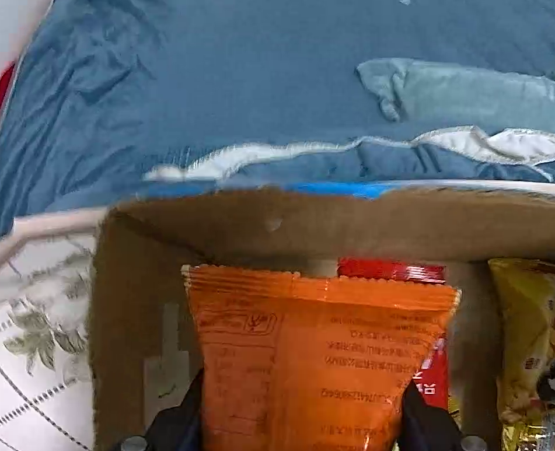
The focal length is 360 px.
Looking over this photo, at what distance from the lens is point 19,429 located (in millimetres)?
161

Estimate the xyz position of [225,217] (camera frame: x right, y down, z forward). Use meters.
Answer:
(-0.017, -0.003, 0.119)

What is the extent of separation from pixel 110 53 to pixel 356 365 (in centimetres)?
77.3

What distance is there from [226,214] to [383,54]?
63.1 cm

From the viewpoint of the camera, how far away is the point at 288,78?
2.004 ft

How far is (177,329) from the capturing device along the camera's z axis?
153 millimetres

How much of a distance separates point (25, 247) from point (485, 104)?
0.64m

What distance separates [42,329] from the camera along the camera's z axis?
0.595 feet

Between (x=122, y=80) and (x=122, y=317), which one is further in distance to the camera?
(x=122, y=80)

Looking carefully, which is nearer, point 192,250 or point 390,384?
point 390,384

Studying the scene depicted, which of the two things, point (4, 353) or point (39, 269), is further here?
point (39, 269)

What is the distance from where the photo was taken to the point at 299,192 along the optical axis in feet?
0.32

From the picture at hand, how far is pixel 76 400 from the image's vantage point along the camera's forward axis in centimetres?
16.8

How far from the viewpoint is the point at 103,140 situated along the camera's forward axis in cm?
59.2

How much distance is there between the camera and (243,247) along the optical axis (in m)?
0.16

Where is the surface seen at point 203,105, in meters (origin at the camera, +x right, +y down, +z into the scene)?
(-0.131, -0.214, 0.605)

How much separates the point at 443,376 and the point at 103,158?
617 millimetres
